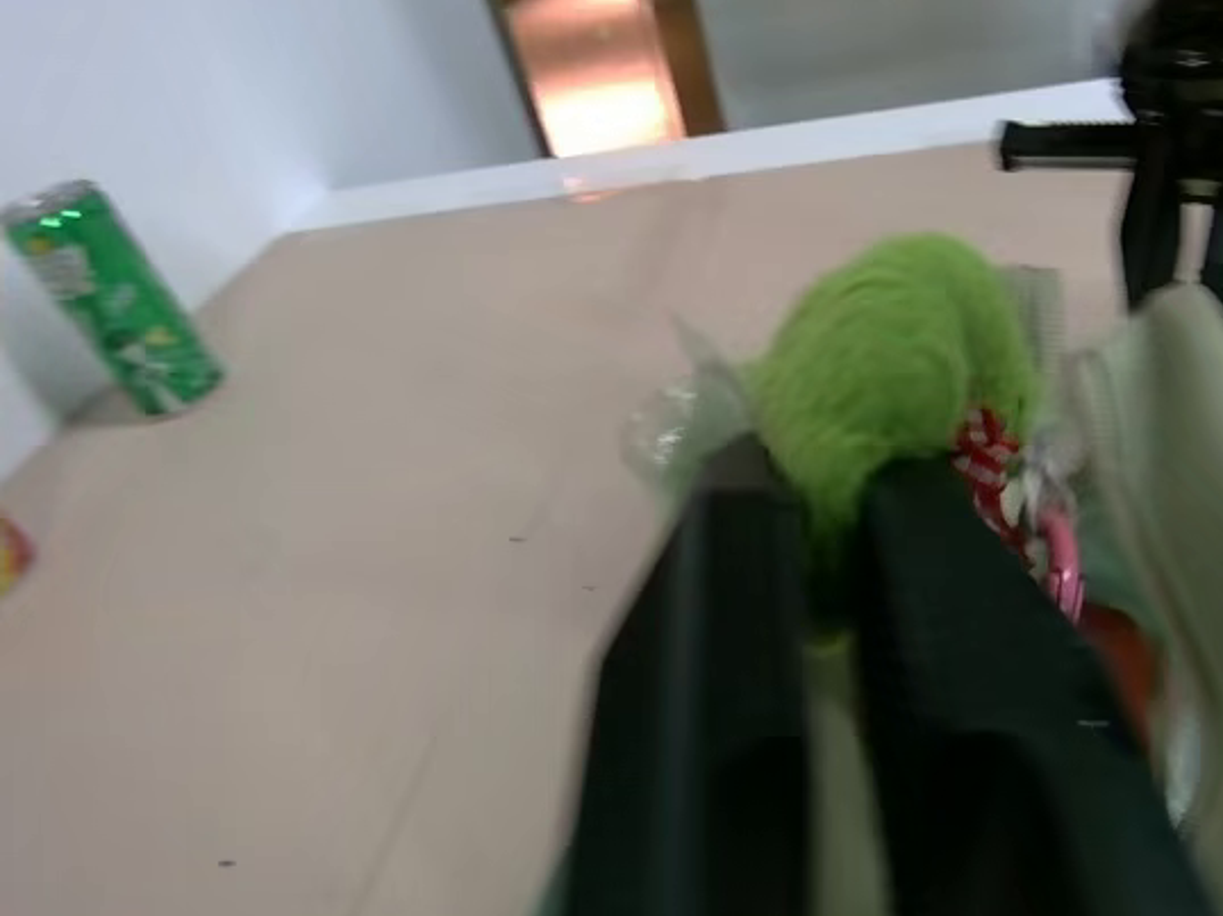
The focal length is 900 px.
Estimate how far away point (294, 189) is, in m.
0.788
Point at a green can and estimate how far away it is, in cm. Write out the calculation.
Position in the image: (69, 232)
Edges: (41, 193), (187, 407)
Size in pixels = sqrt((187 - 41)^2 + (407 - 193)^2) = 259 px
True size ≈ 13.9 cm
Depth = focal length * true size / size in pixels = 900 * 13.9 / 259 = 48.3 cm
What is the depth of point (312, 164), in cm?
80.9
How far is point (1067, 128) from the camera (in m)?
0.269
